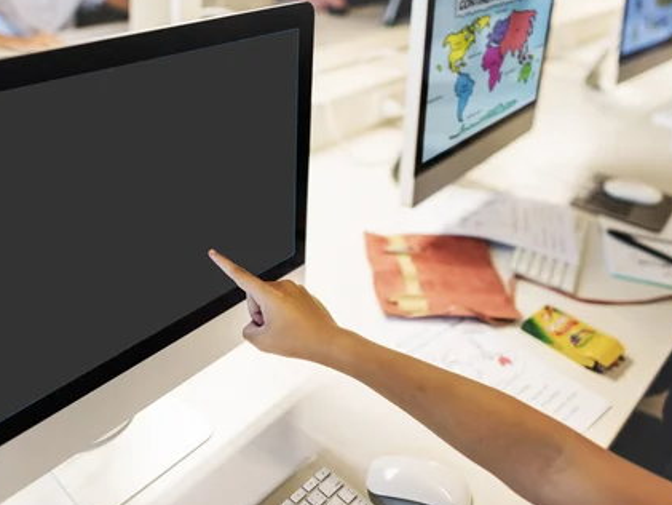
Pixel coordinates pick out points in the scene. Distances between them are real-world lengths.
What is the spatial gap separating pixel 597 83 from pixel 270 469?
184 centimetres

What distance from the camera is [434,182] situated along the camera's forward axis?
47.5 inches

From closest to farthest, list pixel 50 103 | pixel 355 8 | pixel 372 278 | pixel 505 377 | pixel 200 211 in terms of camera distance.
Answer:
pixel 50 103 < pixel 200 211 < pixel 505 377 < pixel 372 278 < pixel 355 8

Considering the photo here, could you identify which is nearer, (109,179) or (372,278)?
(109,179)

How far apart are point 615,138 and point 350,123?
0.72m

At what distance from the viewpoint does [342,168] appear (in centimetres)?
155

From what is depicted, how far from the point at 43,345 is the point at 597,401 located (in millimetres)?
698

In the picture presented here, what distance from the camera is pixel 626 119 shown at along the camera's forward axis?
79.0 inches

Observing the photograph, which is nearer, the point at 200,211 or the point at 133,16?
the point at 200,211

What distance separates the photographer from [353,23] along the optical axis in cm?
212

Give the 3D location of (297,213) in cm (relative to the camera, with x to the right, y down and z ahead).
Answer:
(-4, -5, 84)

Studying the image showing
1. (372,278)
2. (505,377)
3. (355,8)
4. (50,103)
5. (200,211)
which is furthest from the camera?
(355,8)

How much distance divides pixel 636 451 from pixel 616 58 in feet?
3.48

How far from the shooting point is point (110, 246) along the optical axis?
66cm

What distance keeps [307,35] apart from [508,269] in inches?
25.4

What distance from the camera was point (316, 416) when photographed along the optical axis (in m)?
0.89

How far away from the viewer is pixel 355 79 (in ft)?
5.69

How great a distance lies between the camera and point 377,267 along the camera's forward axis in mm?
1184

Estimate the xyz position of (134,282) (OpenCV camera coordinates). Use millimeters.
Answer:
(-192, 28, 689)

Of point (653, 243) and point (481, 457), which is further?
point (653, 243)

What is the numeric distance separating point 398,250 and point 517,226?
0.87ft

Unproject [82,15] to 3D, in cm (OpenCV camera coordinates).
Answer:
(-82, -76, 232)

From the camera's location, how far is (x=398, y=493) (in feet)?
2.56
